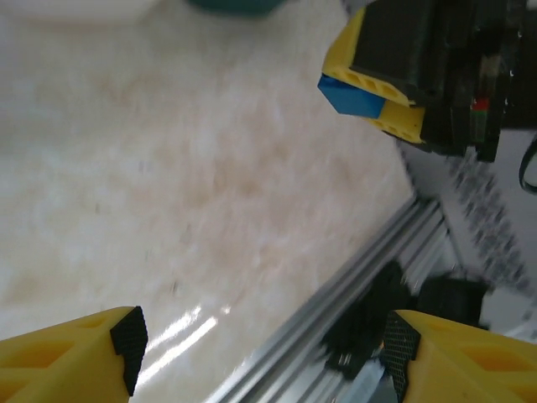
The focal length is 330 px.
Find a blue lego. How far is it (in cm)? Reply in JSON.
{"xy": [349, 100], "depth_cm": 22.1}
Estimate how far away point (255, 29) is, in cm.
41.4
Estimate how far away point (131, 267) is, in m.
0.279
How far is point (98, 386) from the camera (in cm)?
6.9
